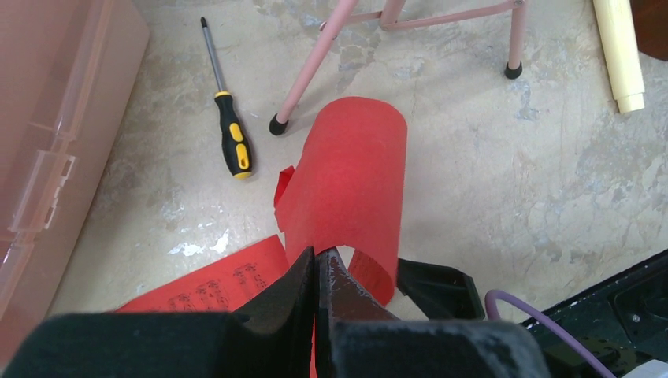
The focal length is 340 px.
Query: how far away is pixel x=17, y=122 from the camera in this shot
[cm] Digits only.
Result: 26.1
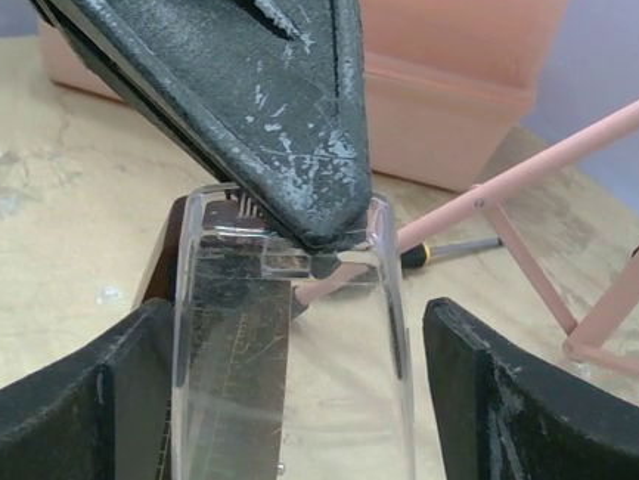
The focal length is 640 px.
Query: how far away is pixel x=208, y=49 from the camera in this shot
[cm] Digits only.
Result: 10.4
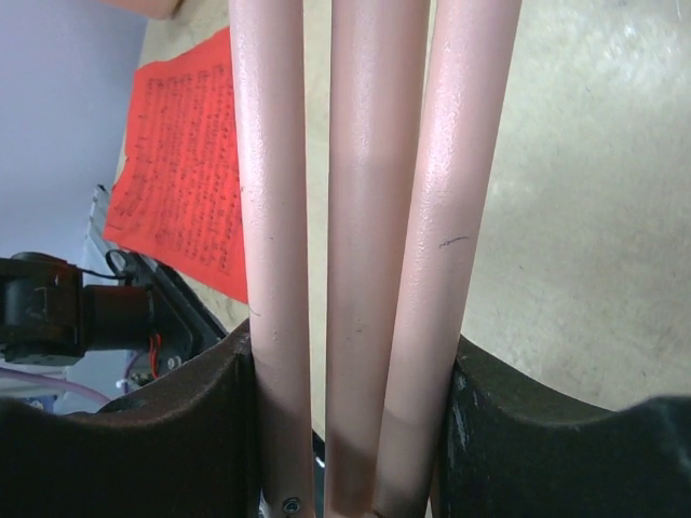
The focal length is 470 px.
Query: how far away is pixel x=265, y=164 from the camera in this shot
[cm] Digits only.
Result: 8.3
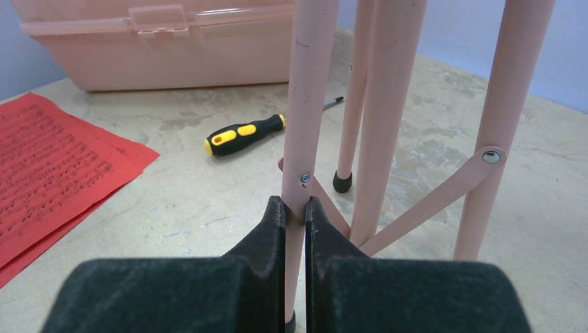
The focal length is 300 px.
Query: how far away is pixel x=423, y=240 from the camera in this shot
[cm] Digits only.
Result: 27.2
